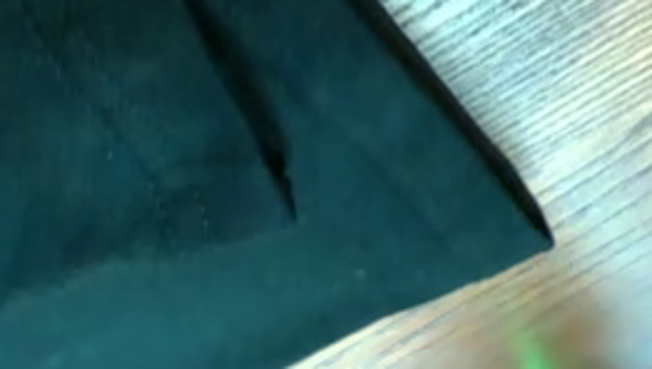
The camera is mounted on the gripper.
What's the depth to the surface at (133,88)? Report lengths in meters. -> 0.134 meters
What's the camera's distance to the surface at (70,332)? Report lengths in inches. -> 7.2 inches
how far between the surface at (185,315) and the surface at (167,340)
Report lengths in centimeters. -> 1.0 centimeters
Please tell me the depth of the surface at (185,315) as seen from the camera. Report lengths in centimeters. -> 19.0 centimeters
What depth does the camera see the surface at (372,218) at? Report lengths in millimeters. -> 181 millimeters
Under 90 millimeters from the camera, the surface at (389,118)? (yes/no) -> No
